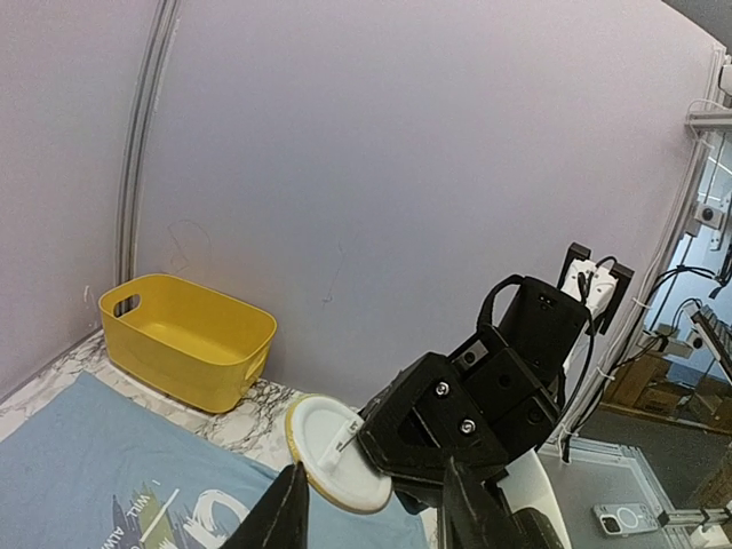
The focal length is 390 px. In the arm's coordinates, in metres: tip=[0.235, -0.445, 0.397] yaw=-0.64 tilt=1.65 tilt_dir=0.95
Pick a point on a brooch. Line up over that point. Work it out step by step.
Brooch: pixel (332, 459)
Where the gripper would land: (366, 505)
Error right in the image ≈ -0.013 m
Error up in the image ≈ 0.010 m
Image right, in the arm's axes = (cos(yaw), sin(yaw)) = (cos(-0.64), sin(-0.64)) = (0.802, -0.597)
Image up, in the arm's axes = (-sin(yaw), cos(yaw)) = (0.597, 0.802)
Move = error right × image right + error up × image up = -0.013 × (0.802, -0.597) + 0.010 × (0.597, 0.802) = (-0.004, 0.016) m
New position = tip + move = (0.235, -0.445) + (-0.004, 0.016) = (0.231, -0.429) m
Distance to move = √((-0.004)² + 0.016²) = 0.016 m
Lined up before the move (within 0.02 m)? 0.016 < 0.02, so yes
